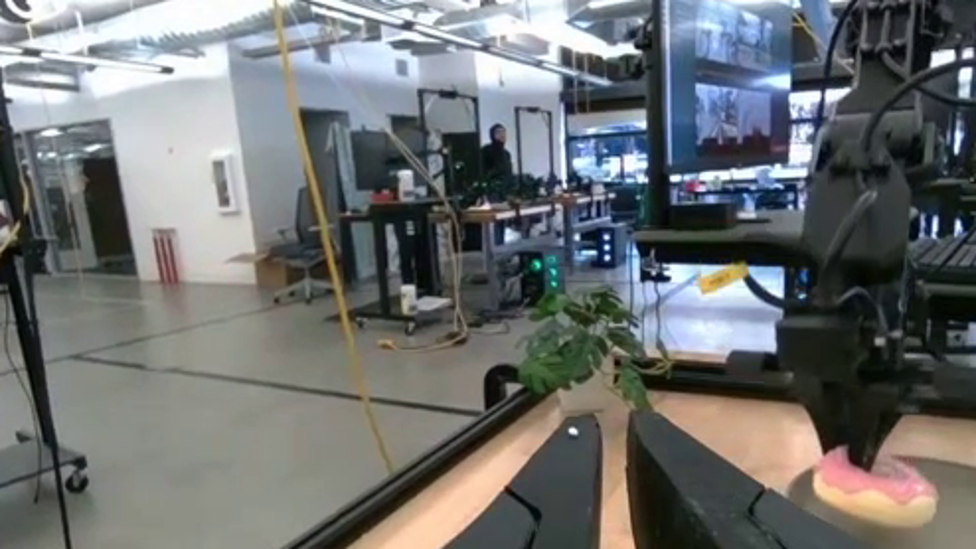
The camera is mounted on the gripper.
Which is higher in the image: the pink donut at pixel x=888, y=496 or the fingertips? the fingertips
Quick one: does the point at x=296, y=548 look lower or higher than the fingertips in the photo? lower
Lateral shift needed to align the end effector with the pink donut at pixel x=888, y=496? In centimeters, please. right by 21.1cm
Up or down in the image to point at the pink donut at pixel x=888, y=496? down
